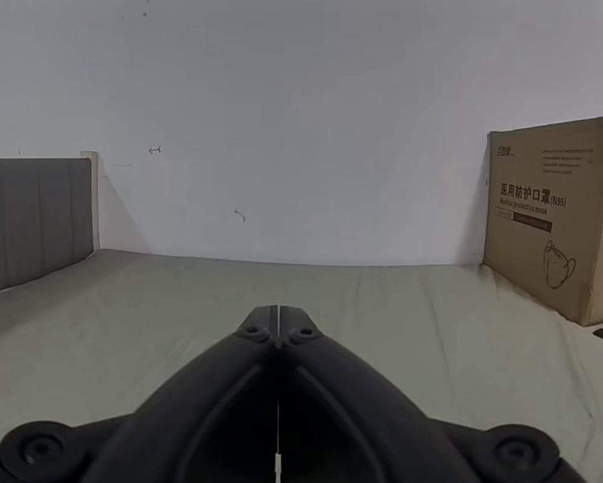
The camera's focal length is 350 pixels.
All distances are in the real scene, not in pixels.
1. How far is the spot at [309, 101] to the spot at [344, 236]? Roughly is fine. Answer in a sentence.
Measured point to point, the spot at [309, 101] and the spot at [344, 236] are 50 cm apart.
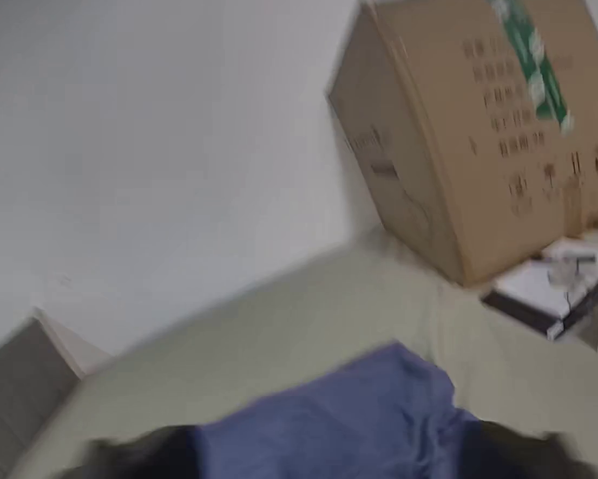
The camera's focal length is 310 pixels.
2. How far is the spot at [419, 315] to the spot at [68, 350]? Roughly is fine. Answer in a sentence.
Measured point to point, the spot at [419, 315] and the spot at [68, 350] are 151 cm apart.
